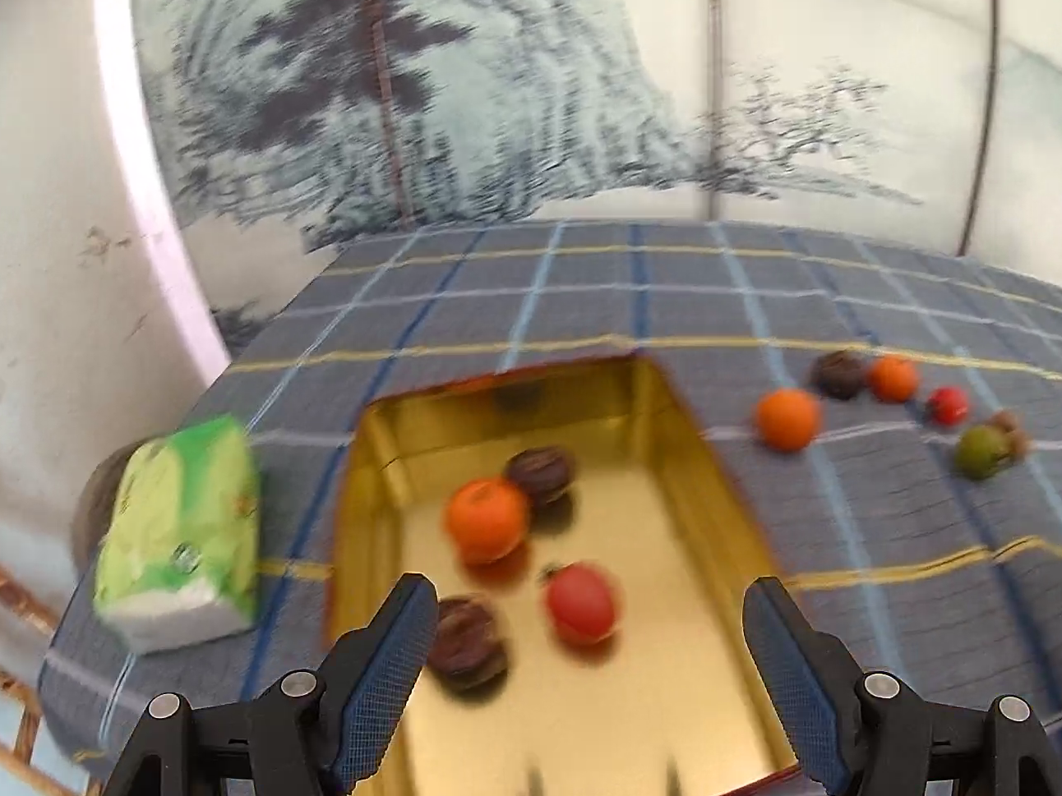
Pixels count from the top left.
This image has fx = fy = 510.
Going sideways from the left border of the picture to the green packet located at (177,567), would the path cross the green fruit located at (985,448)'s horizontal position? No.
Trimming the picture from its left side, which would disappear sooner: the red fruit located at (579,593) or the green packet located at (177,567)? The green packet.
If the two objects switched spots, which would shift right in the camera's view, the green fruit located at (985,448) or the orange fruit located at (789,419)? The orange fruit.
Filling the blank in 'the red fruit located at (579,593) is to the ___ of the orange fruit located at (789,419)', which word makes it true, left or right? Left.
